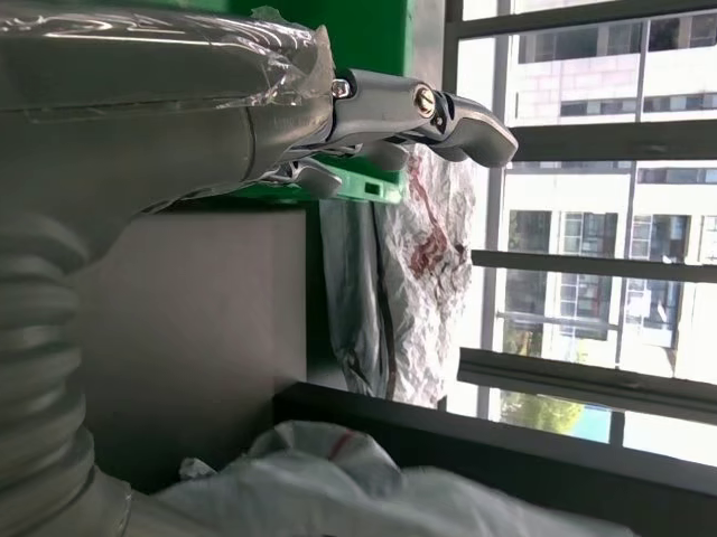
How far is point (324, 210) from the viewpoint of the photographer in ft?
1.601

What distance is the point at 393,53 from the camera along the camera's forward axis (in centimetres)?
37.7

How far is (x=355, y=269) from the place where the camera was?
0.492m

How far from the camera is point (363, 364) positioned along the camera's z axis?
507 millimetres

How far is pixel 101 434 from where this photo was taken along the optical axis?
0.889 feet

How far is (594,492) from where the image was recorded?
0.282m

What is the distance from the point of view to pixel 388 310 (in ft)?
1.631

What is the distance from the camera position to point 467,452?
32.1 centimetres

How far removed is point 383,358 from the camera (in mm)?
507
